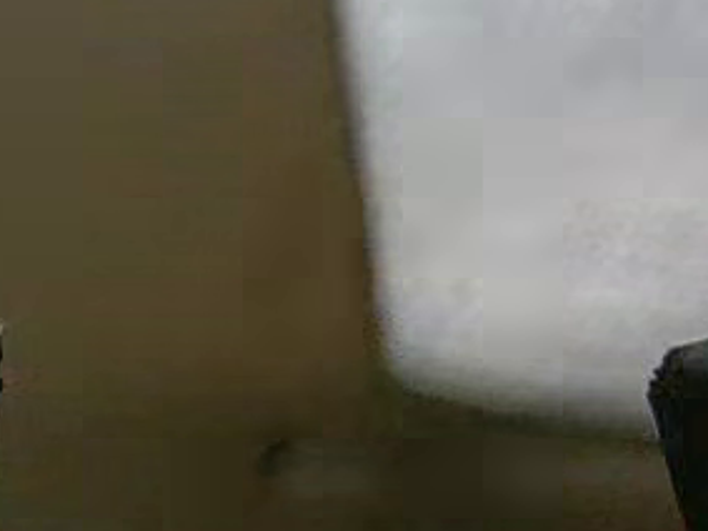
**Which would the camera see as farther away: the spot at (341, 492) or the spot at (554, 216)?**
In this photo, of the spot at (341, 492) and the spot at (554, 216), the more distant one is the spot at (341, 492).

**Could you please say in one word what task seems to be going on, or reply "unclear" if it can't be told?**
Unclear

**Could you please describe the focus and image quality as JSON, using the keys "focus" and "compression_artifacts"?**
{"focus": "blurry", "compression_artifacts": "visible blockiness"}

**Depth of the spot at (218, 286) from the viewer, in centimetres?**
Relative to the camera, the spot at (218, 286) sits at a depth of 21.3 centimeters.

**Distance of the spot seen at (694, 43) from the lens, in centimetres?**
The camera sees the spot seen at (694, 43) at a depth of 16.3 centimeters.

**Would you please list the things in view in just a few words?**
Pale whitish-grey area, brown surface, dark object at the right edge

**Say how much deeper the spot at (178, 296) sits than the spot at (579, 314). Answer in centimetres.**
Subtracting the depth of the spot at (579, 314) from that of the spot at (178, 296) gives 3.0 centimeters.

